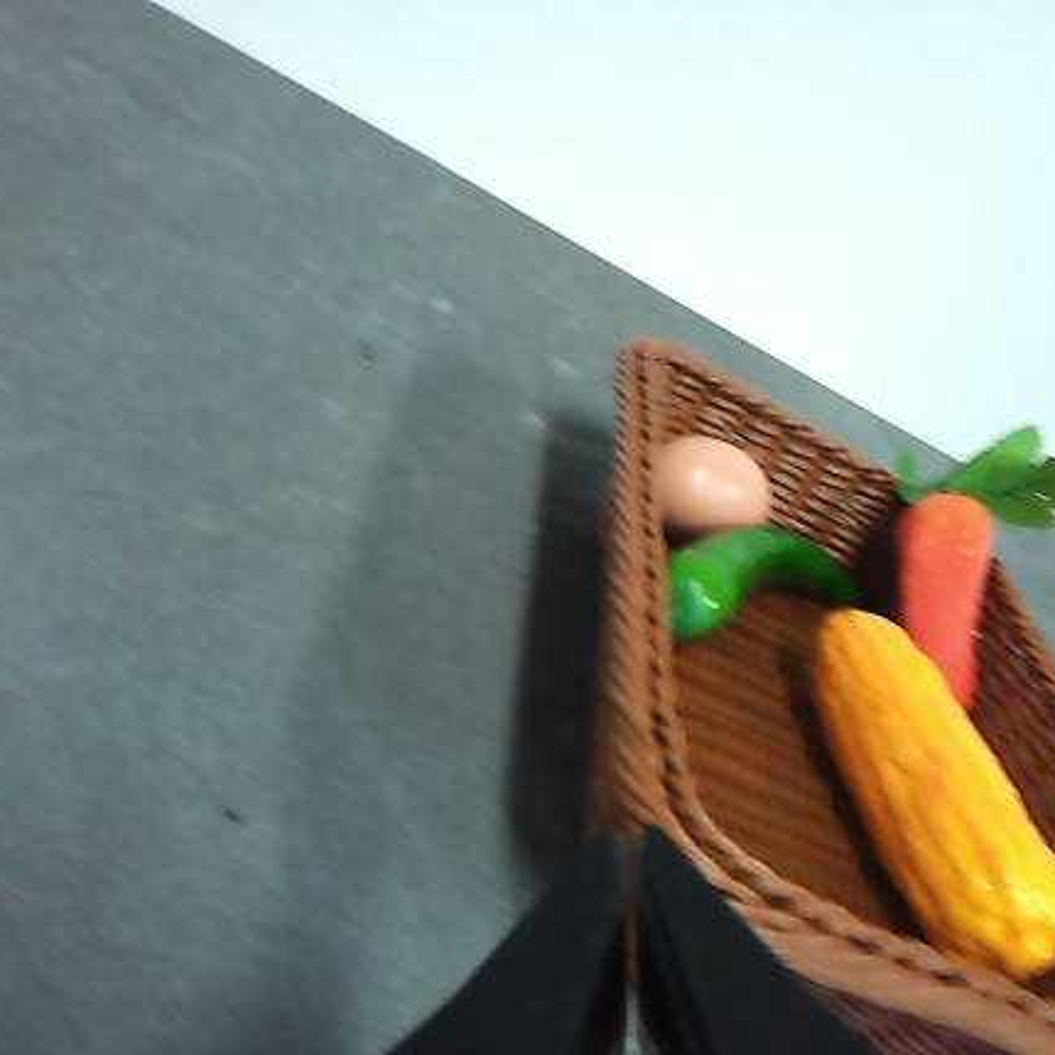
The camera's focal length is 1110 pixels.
Question: With the gripper camera view in mind, would the corn be narrower than 2 centimeters? Reply YES or NO.
Answer: NO

Question: With respect to the red carrot, does the corn appear down or up in the frame?
Answer: Down

Question: To reach the corn, which way would the green pod need to slide across the image, right or left?
Answer: Right

